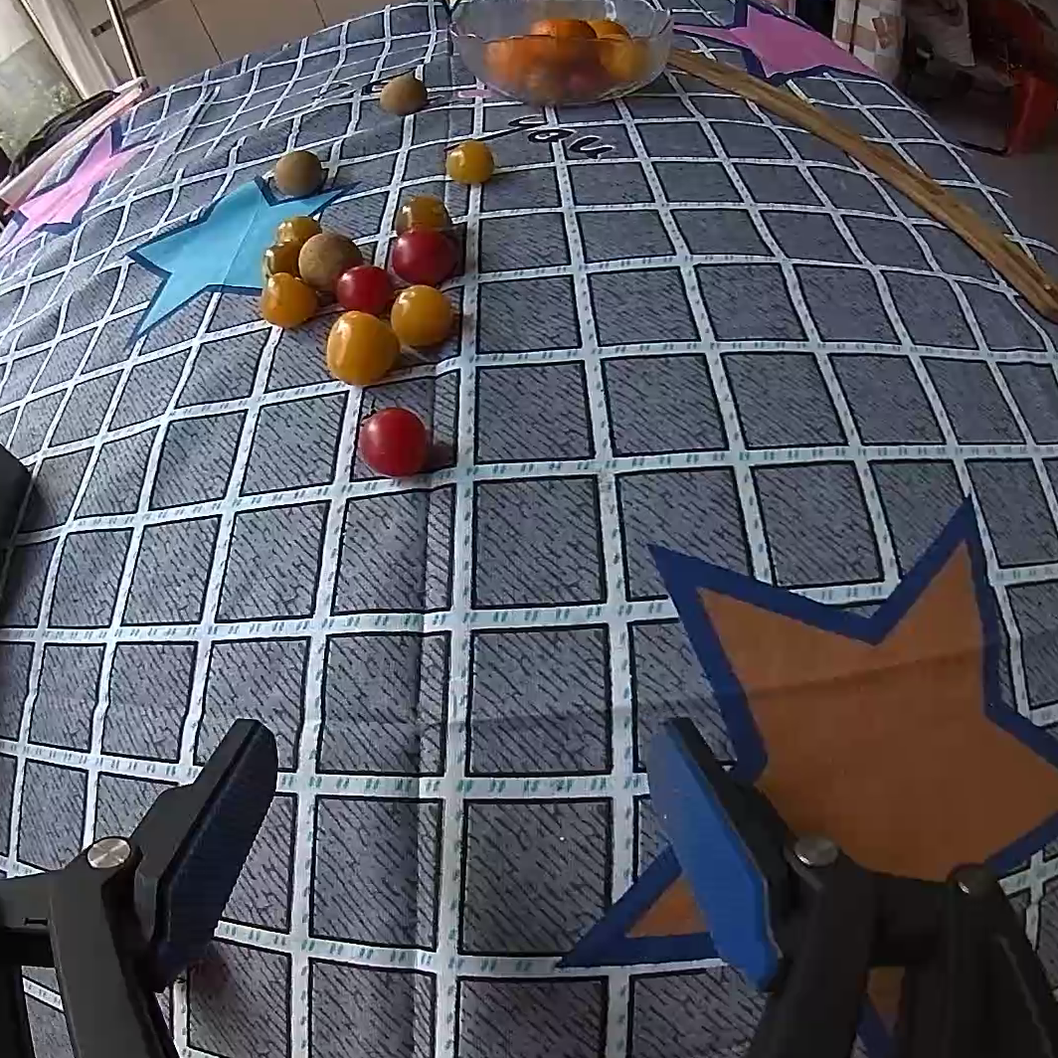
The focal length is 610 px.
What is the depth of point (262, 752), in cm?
10.9
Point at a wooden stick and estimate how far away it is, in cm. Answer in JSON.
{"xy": [912, 182], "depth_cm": 18.7}
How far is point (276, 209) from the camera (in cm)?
26.7
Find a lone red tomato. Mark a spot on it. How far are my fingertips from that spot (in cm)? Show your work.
Where the fingertips would meet: pixel (465, 739), depth: about 12.9 cm
Lone red tomato: pixel (394, 441), depth: about 16.8 cm
Forward = object depth - fingertip depth = 16.8 - 12.9 = 3.9 cm
Right of the fingertips: about -2.0 cm
Down from the fingertips: about -7.2 cm
Distance = sqrt(forward^2 + right^2 + down^2) = sqrt(3.9^2 + (-2.0)^2 + (-7.2)^2) = 8.4 cm
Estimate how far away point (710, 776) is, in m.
0.093
